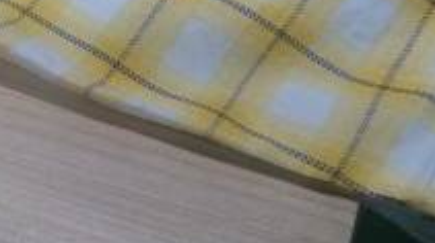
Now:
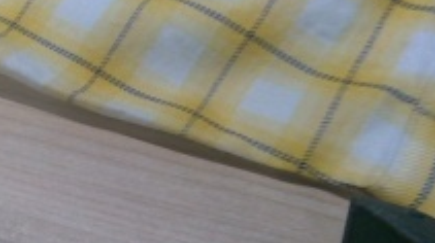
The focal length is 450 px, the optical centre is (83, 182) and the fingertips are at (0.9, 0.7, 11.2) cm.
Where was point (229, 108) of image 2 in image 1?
[257, 110]
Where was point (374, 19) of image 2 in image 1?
[412, 23]
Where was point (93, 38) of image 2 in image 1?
[113, 29]
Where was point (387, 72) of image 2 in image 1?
[428, 79]
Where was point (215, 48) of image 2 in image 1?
[243, 45]
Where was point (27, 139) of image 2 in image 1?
[37, 134]
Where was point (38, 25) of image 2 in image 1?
[52, 13]
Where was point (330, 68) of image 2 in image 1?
[365, 73]
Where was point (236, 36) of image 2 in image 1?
[265, 33]
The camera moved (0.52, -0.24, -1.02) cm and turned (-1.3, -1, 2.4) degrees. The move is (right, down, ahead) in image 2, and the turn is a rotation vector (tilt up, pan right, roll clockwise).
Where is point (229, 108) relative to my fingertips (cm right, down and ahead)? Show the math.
In image 1: (257, 110)
Lens distortion: small
Corrected for the turn = (257, 110) rotated by (1.3, 1, -2.4) degrees = (263, 91)
Shift in x = 263 - 229 = 34 px
Pixels from centre = 263 - 83 = 180 px
Depth = (focal length * move right - pixels from centre * move ahead) / shift = (450 * 0.52 - 180 * (-1.02)) / 34 = (234 - (-183.6)) / 34 = 417.6 / 34 = 12.3 cm
Right of the camera = (x - centre x) * depth / focal length = (229 - 83) * 12.3 / 450 = 4.0 cm
Down from the camera = (y - centre y) * depth / focal length = (108 - 182) * 12.3 / 450 = -2.0 cm
From the fingertips = (right, down, depth) - fingertips = (4.0, -2.0, 12.3) - (0.9, 0.7, 11.2) = (3.1, -2.7, 1.1) cm
Between the fingers? no
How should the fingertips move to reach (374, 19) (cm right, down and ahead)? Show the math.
In image 1: (412, 23)
Lens distortion: small
Corrected for the turn = (412, 23) rotated by (1.3, 1, -2.4) degrees = (420, -5)
Shift in x = 420 - 374 = 46 px
Pixels from centre = 420 - 83 = 337 px
Depth = (focal length * move right - pixels from centre * move ahead) / shift = (450 * 0.52 - 337 * (-1.02)) / 46 = (234 - (-343.74)) / 46 = 577.74 / 46 = 12.6 cm
Right of the camera = (x - centre x) * depth / focal length = (374 - 83) * 12.6 / 450 = 8.1 cm
Down from the camera = (y - centre y) * depth / focal length = (19 - 182) * 12.6 / 450 = -4.6 cm
From the fingertips = (right, down, depth) - fingertips = (8.1, -4.6, 12.6) - (0.9, 0.7, 11.2) = (7.2, -5.3, 1.4) cm
Between the fingers? no
